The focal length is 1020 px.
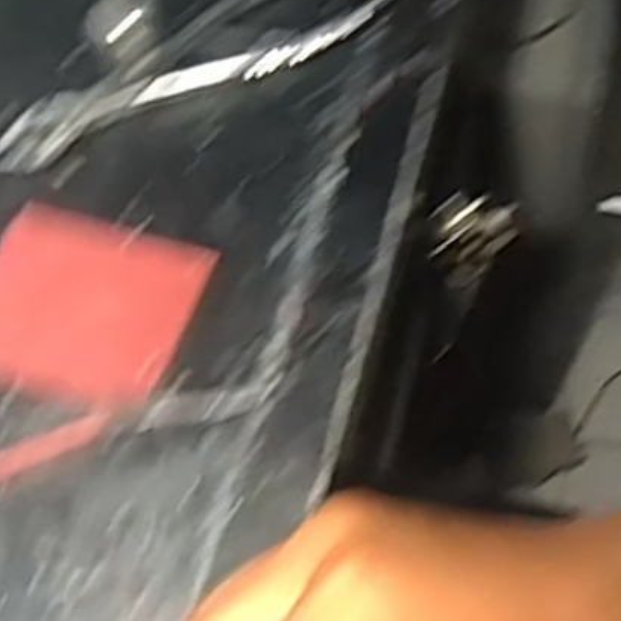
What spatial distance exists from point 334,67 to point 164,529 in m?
0.241

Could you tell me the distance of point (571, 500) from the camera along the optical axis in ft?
3.627

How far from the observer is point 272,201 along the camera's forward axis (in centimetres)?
48.0

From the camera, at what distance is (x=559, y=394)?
1169 millimetres

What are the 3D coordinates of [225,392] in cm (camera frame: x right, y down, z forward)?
(-3.5, 3.5, 43.8)

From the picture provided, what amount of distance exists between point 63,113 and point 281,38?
0.113 m

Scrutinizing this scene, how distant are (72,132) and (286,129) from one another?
102 millimetres

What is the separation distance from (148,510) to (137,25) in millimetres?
245

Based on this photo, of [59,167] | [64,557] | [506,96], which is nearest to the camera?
[64,557]

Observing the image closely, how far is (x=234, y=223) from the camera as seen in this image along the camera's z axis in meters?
0.478

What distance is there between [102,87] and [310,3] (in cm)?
11.2

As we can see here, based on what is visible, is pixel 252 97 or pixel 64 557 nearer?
pixel 64 557

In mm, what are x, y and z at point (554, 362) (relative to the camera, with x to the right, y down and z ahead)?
(289, 61, 1180)

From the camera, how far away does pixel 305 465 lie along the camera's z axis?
0.424m

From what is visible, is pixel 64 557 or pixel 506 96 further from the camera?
pixel 506 96

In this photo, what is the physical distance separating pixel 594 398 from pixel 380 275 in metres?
0.777

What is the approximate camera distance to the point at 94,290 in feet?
1.521

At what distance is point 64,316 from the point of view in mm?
460

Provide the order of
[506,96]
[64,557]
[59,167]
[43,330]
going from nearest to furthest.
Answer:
[64,557] → [43,330] → [59,167] → [506,96]

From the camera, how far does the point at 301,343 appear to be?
44.7cm

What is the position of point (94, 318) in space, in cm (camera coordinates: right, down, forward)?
(-9.4, 0.4, 45.9)

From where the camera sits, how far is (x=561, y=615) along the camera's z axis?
0.802ft

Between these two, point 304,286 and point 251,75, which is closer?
point 304,286
